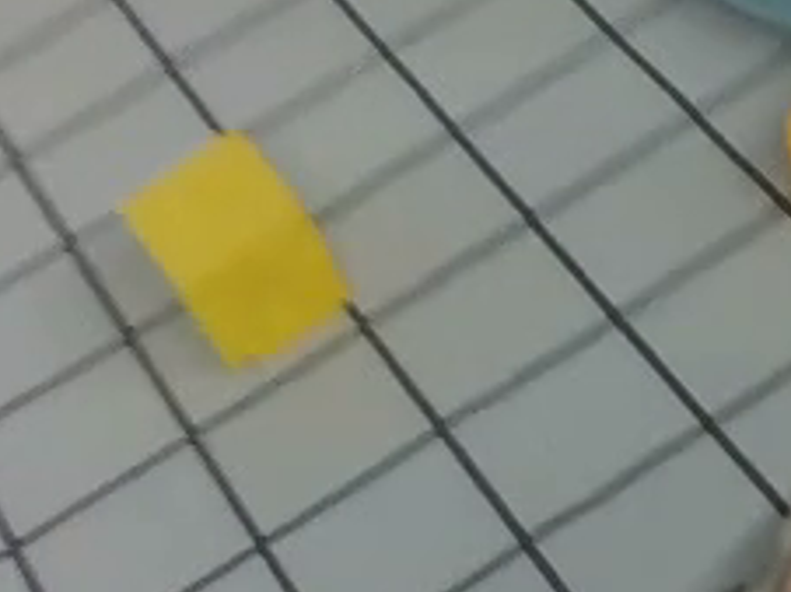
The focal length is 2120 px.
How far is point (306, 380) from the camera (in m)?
0.502
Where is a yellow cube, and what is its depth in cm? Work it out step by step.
Location: (218, 218)
Edge pixels: (181, 165), (299, 335)
Apparent span = √((299 − 181)² + (335 − 165)²) = 207 px
Actual span ≈ 4.8 cm
Depth = focal length × actual span ÷ apparent span = 2120 × 4.8 ÷ 207 = 49.2 cm
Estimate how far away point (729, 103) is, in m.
0.523
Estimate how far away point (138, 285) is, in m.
0.535
